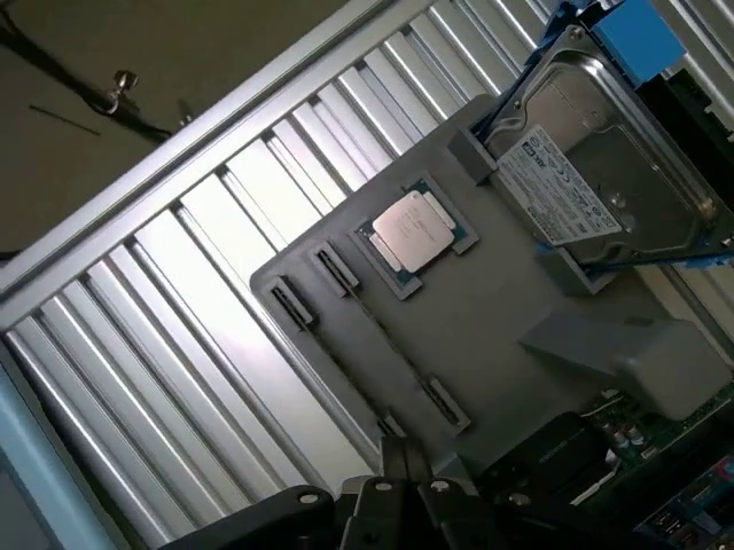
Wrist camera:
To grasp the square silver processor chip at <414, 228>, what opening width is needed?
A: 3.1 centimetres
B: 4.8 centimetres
B
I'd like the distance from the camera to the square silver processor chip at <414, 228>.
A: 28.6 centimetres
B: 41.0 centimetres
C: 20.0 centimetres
A
